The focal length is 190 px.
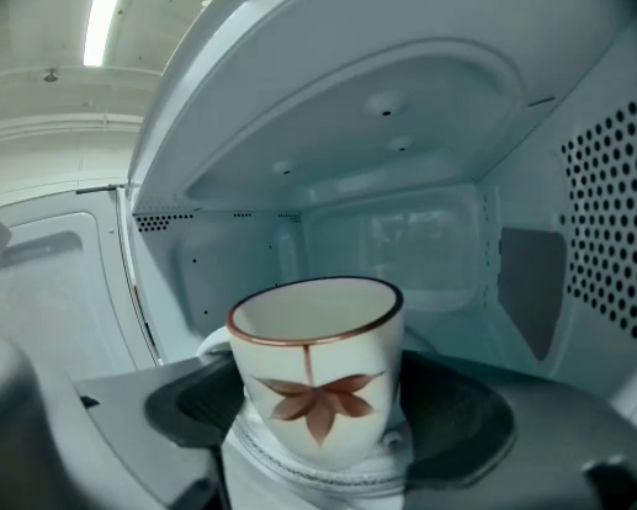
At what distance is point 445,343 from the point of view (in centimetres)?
17.0

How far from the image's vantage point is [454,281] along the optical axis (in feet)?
0.699

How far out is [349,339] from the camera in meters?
0.047

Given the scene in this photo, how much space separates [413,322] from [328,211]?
21.2cm

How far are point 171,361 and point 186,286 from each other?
0.267 ft

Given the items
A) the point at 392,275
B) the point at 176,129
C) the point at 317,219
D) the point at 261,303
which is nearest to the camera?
the point at 176,129

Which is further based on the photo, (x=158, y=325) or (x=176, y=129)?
(x=158, y=325)

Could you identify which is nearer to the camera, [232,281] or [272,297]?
[272,297]

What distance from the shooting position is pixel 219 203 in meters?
0.184

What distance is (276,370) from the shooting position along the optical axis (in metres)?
0.048

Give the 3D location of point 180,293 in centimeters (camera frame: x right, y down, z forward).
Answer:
(-14.5, 4.0, 16.6)

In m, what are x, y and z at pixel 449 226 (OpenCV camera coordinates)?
(0.166, -0.038, 0.209)

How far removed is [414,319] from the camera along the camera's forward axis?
0.225 m

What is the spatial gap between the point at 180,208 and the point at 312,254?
222mm

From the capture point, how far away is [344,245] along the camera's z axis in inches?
11.86

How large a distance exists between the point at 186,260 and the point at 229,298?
0.077 meters

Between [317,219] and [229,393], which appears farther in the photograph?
[317,219]

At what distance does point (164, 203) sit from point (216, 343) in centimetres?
13.4

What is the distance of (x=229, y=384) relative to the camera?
0.205 ft

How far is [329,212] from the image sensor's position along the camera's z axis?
0.306 meters

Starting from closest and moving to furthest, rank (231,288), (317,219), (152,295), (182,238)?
(152,295)
(182,238)
(231,288)
(317,219)

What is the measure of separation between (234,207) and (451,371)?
0.243 m

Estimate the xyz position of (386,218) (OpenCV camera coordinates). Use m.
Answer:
(0.097, -0.053, 0.257)
